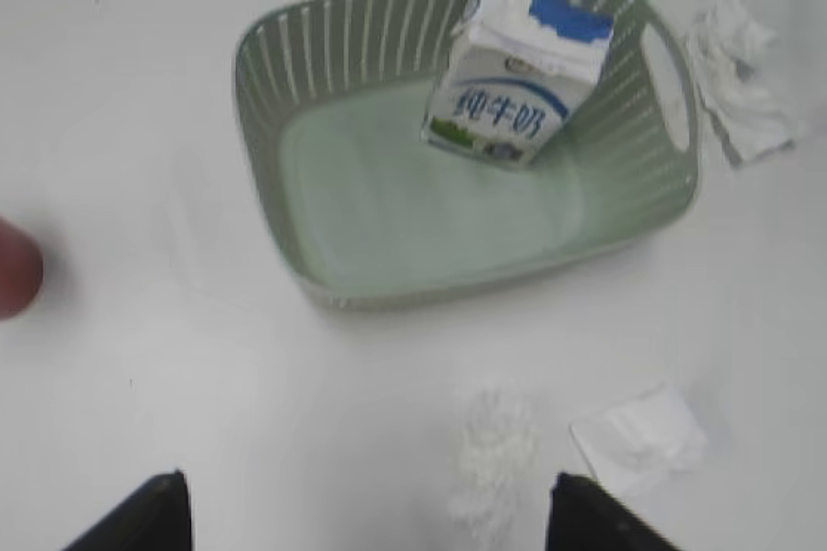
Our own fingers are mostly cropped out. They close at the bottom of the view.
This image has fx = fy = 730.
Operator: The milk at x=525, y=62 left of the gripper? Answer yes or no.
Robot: No
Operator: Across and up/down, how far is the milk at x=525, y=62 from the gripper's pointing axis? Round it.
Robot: 3 in to the right / 3 in up
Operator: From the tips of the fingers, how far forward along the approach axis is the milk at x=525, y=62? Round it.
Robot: 10 in
